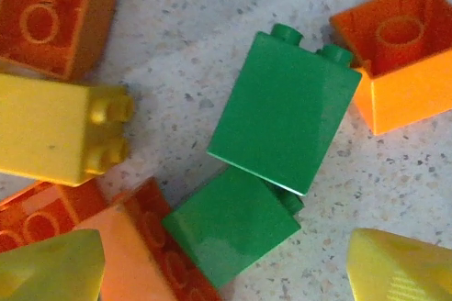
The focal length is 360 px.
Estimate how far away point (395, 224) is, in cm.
13.2
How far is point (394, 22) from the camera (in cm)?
11.1
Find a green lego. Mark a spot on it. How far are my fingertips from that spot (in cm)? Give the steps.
Where the fingertips would meet: pixel (224, 247), depth ≈ 9.3 cm
Green lego: pixel (292, 92), depth ≈ 10.2 cm
Forward = object depth − fingertip depth = 10.2 − 9.3 = 0.9 cm
Right of the fingertips ≈ 1.9 cm
Down from the fingertips ≈ -4.1 cm
Distance = √(forward² + right² + down²) = √(0.9² + 1.9² + (-4.1)²) = 4.6 cm
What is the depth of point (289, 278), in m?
0.138
